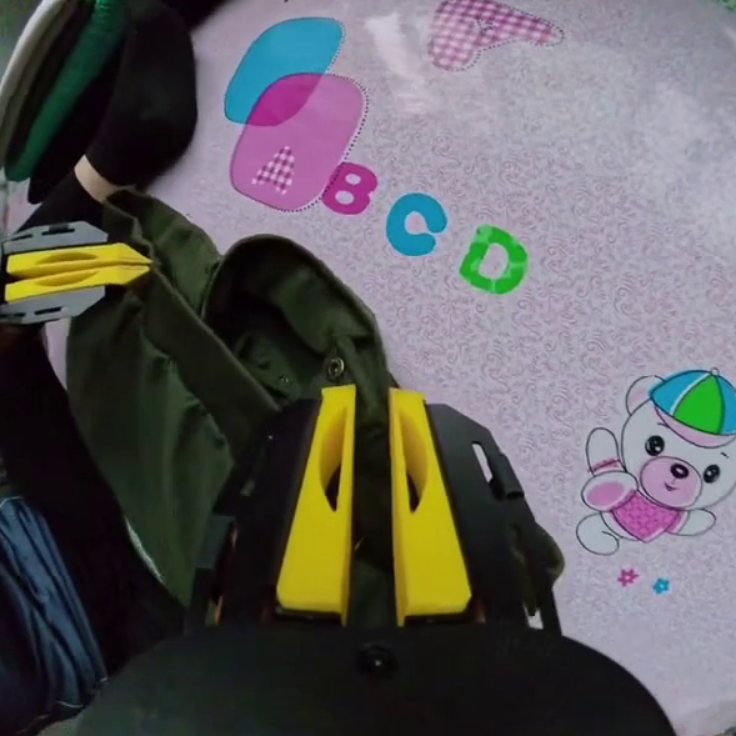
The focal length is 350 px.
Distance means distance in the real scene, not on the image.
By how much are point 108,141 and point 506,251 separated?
0.359 meters

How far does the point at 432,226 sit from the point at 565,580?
9.03 inches

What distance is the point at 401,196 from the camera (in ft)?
0.638

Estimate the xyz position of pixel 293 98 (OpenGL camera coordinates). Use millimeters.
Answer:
(-57, 204, -219)

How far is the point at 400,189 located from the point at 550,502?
20.3 centimetres

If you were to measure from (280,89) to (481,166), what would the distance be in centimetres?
17.7

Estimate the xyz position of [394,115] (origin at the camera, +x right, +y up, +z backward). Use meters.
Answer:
(0.015, 0.158, -0.188)

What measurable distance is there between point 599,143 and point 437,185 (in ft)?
0.308

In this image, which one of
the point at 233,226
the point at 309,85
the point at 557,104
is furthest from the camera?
the point at 233,226

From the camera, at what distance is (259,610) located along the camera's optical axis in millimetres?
53

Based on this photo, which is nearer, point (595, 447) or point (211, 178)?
point (595, 447)

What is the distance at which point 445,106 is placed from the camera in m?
0.174

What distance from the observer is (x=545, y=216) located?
160 millimetres

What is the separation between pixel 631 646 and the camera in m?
0.151

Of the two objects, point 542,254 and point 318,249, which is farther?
point 318,249

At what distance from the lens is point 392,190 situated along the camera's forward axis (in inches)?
7.72

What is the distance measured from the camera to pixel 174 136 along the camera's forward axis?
0.843 ft

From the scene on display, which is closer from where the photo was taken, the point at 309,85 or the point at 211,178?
the point at 309,85

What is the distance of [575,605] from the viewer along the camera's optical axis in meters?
0.170

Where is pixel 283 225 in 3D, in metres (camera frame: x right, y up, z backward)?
(-0.060, 0.101, -0.235)

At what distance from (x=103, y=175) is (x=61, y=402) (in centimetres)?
33.0

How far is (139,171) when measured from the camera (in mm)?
273

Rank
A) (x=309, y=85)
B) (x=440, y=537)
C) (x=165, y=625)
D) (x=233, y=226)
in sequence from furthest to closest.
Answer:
1. (x=165, y=625)
2. (x=233, y=226)
3. (x=309, y=85)
4. (x=440, y=537)
